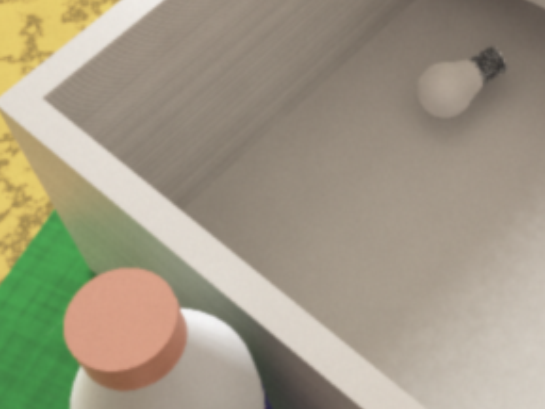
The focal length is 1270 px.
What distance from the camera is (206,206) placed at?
55.5 cm

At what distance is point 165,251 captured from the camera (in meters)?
0.418

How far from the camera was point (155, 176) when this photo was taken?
526 mm

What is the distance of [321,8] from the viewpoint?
1.780 ft

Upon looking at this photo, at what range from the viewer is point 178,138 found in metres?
0.522

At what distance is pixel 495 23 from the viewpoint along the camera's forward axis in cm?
58.3

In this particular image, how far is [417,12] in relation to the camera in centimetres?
59.3

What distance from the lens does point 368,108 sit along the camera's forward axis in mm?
569
